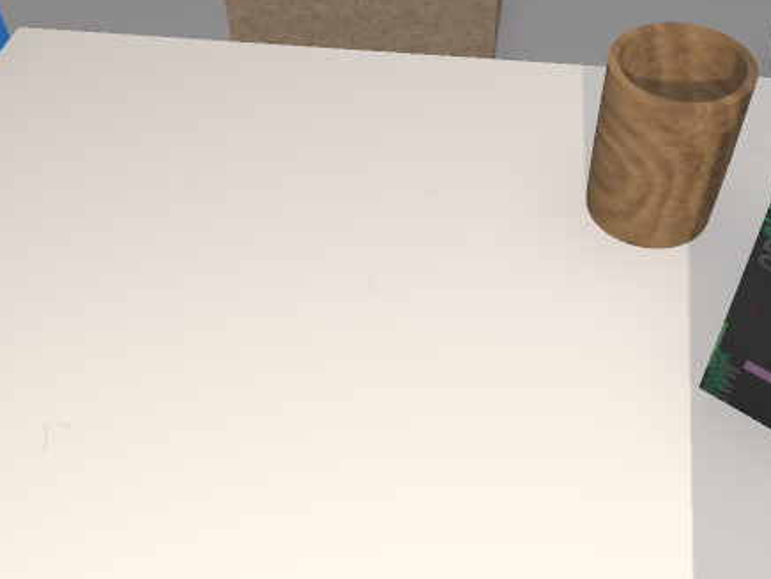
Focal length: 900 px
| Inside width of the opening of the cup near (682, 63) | 4.4 cm |
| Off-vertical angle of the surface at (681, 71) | 0 degrees |
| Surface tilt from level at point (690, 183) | 89 degrees |
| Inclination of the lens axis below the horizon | 50 degrees |
